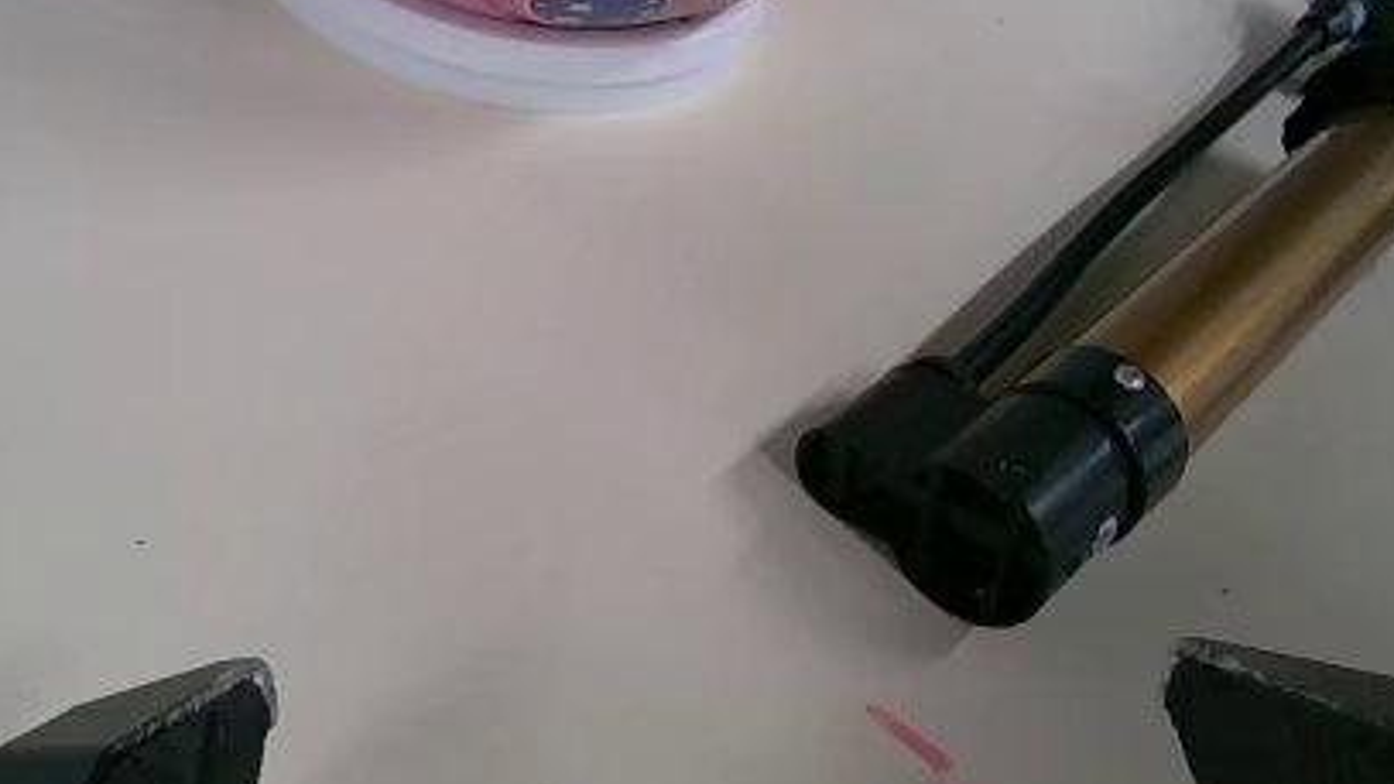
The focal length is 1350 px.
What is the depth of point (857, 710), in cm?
18.4
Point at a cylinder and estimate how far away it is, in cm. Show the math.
Position in the image: (1245, 296)
Edges: (1234, 214), (1326, 306)
Apparent size = sqrt((1326 - 1234)^2 + (306 - 214)^2) = 130 px
Real size ≈ 2.3 cm
Depth = focal length * real size / apparent size = 1350 * 2.3 / 130 = 23.9 cm
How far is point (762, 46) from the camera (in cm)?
29.0
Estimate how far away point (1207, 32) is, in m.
0.338
